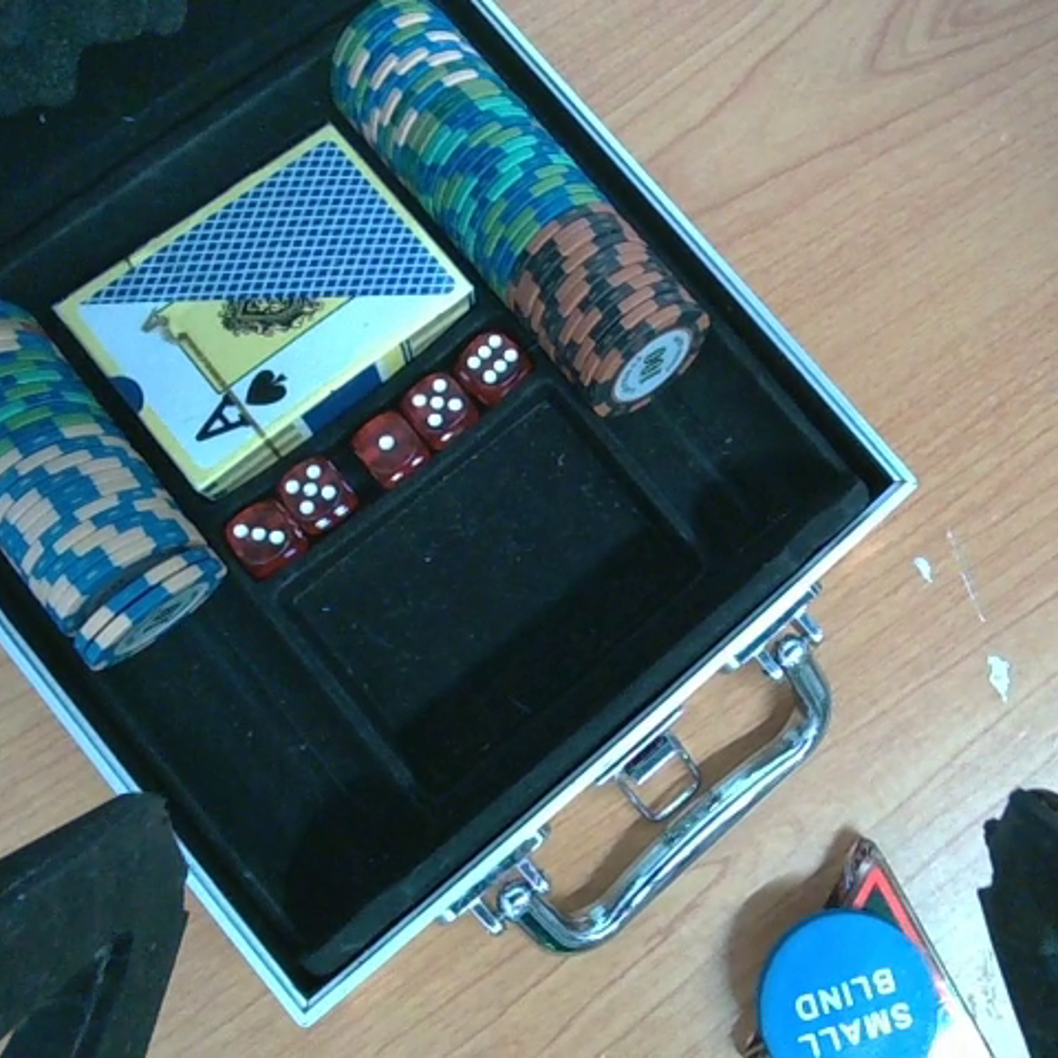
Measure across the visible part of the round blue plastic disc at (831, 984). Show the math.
Real size ≈ 4.6 cm
Edges: (763, 984), (933, 984)
Size in the image = 933 − 763 = 170 px
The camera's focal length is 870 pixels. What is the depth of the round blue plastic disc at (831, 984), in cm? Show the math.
Distance from the camera = focal length × real size / size in the image = 870 × 4.6 / 170 = 23.5 cm
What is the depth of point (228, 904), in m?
0.203
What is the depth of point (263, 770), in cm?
22.8
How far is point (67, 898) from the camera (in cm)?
7.6
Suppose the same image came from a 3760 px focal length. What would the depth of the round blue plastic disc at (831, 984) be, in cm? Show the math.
Distance from the camera = focal length × real size / size in the image = 3760 × 4.6 / 170 = 101.7 cm
